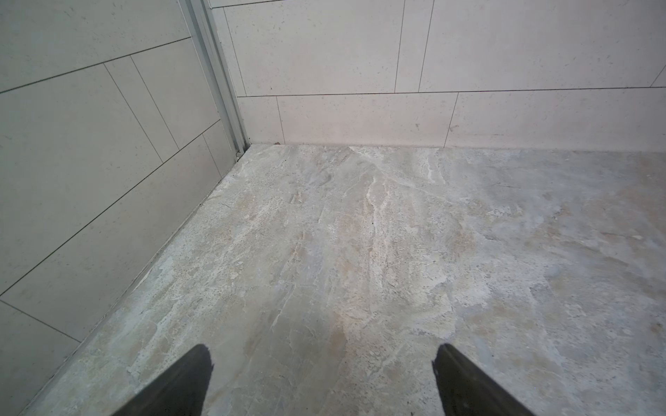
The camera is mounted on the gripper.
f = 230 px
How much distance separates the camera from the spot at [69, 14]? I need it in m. I'd estimate 0.216 m.
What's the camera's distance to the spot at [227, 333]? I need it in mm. Looks like 192 mm.
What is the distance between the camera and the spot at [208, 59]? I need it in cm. About 37.0 cm from the camera.
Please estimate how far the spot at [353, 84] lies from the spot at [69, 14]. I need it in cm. 36.6 cm
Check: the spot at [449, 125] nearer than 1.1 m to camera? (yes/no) Yes.
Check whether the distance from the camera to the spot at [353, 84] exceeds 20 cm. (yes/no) Yes.
